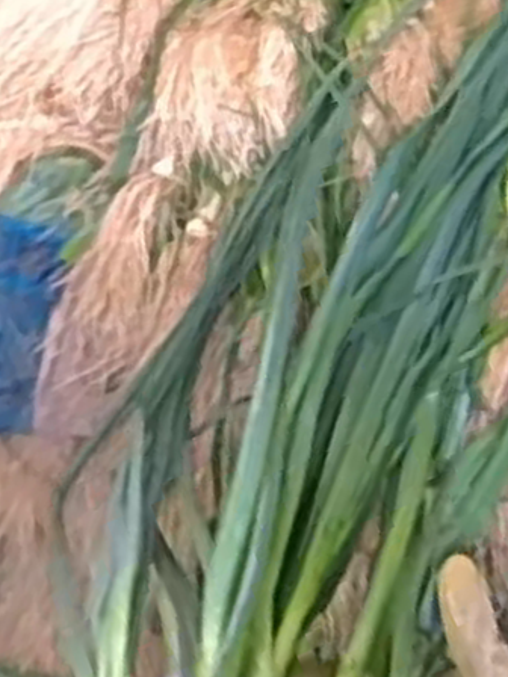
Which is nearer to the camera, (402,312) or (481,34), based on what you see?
(402,312)

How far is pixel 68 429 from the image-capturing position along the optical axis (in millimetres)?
895

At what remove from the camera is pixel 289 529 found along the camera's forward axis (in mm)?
546

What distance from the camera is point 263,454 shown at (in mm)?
568

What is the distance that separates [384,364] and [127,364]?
9.86 inches

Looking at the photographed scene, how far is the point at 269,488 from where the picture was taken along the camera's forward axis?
0.553 metres

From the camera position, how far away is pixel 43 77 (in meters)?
0.861

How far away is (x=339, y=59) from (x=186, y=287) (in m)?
0.212

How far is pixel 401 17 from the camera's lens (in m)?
0.886

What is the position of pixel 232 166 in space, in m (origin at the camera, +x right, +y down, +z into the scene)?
(-0.016, -0.126, 0.842)

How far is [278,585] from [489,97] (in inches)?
18.24

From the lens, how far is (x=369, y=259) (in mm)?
737

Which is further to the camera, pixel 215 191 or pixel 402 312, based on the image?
pixel 215 191

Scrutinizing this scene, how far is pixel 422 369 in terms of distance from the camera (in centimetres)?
67.9

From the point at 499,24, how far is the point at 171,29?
26.3 cm

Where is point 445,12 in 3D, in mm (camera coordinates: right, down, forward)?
(153, -260, 903)

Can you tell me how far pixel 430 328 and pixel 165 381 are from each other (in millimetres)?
171

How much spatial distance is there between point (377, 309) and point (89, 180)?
26.7cm

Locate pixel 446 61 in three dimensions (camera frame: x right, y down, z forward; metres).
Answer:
(0.148, -0.212, 0.869)

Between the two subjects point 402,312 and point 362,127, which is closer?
point 402,312

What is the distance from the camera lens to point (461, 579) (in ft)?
1.584
